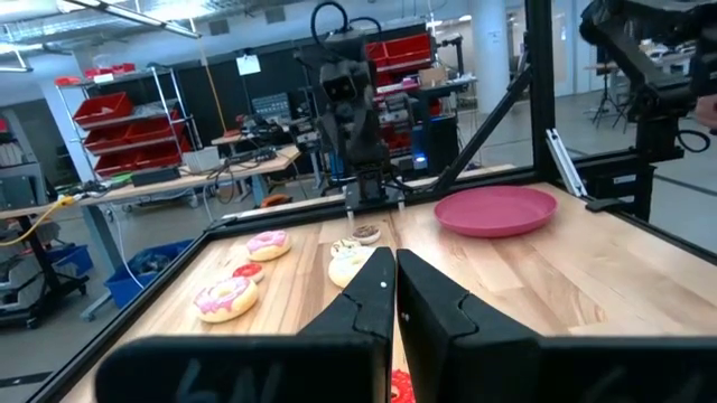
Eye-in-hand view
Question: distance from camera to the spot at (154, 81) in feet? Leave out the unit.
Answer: 12.6

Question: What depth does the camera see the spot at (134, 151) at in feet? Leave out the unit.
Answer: 12.3

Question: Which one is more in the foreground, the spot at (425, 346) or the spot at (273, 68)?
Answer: spot at (425, 346)

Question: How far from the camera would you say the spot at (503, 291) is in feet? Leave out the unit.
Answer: 1.4

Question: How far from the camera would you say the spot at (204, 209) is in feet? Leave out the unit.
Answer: 12.5

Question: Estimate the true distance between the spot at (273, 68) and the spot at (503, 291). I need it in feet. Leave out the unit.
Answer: 13.0

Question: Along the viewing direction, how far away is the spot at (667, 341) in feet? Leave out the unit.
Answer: 0.1

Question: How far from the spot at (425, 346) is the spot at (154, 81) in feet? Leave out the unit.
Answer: 15.1

